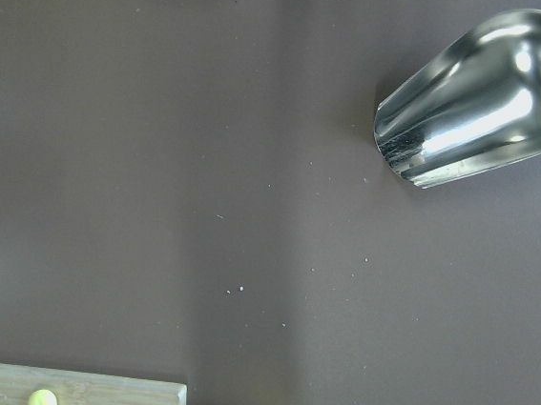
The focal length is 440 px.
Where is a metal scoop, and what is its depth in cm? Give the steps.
Location: (488, 100)
Endpoints: (465, 34), (536, 155)
Span in the image = sqrt((536 - 465)**2 + (155 - 34)**2) = 140 px
Real span ~ 9.9 cm
Depth = focal length * real span / span in the image = 440 * 9.9 / 140 = 31.1 cm
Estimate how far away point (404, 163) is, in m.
0.33
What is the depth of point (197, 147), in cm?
35.0
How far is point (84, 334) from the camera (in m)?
0.37
